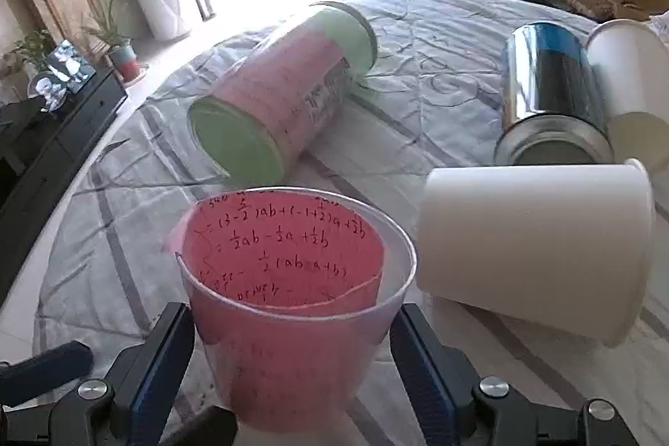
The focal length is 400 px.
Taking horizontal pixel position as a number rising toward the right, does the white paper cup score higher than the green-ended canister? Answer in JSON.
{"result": "yes"}
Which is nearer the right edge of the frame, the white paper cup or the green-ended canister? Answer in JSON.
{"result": "the white paper cup"}
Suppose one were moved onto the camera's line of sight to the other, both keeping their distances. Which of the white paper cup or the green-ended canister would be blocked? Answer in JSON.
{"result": "the green-ended canister"}
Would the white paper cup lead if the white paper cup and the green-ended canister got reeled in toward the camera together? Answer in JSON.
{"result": "yes"}
